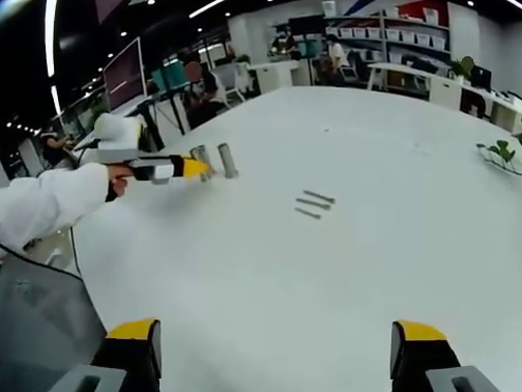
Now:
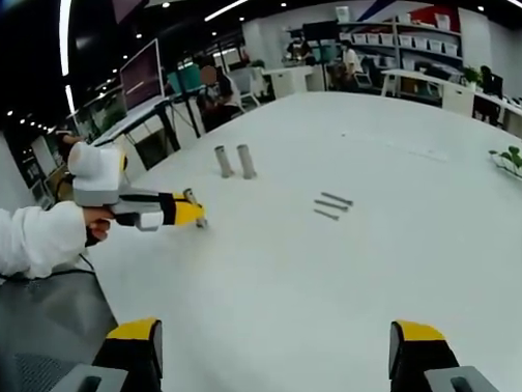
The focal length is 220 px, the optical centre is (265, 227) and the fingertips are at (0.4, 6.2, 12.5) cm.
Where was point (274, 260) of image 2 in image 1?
[258, 261]
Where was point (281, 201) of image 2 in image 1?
[263, 200]
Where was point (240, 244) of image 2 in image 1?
[224, 245]
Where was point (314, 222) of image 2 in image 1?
[298, 221]
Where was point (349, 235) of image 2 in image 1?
[334, 234]
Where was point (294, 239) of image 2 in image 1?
[277, 239]
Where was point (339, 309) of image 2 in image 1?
[327, 309]
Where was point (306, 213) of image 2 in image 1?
[289, 212]
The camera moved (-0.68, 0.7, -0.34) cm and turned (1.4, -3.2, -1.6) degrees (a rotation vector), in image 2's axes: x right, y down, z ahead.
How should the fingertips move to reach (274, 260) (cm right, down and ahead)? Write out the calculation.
In image 1: (258, 261)
Lens distortion: small
With the camera's turn undone = (258, 261) rotated by (-1.4, 3.2, 1.6) degrees = (269, 266)
Parallax in y = 266 - 260 = 6 px, too small to triangulate
Depth by eye ≈ 25.5 cm
Right of the camera = (x - centre x) · depth / focal length = (274 - 265) · 25.5 / 220 = 1.0 cm
Down from the camera = (y - centre y) · depth / focal length = (260 - 227) · 25.5 / 220 = 3.8 cm
From the fingertips = (right, down, depth) - fingertips = (1.0, 3.8, 25.5) - (0.4, 6.2, 12.5) = (0.6, -2.4, 13.0) cm
Is that point where the fingertips would close? no
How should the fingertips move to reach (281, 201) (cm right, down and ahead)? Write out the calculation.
In image 1: (263, 200)
Lens distortion: small
With the camera's turn undone = (263, 200) rotated by (-1.4, 3.2, 1.6) degrees = (276, 206)
Parallax in x = 276 - 281 = -5 px, too small to triangulate
Depth by eye ≈ 33.5 cm
Right of the camera = (x - centre x) · depth / focal length = (281 - 265) · 33.5 / 220 = 2.4 cm
Down from the camera = (y - centre y) · depth / focal length = (201 - 227) · 33.5 / 220 = -4.0 cm
From the fingertips = (right, down, depth) - fingertips = (2.4, -4.0, 33.5) - (0.4, 6.2, 12.5) = (2.0, -10.2, 21.0) cm
Is that point where the fingertips would close? no
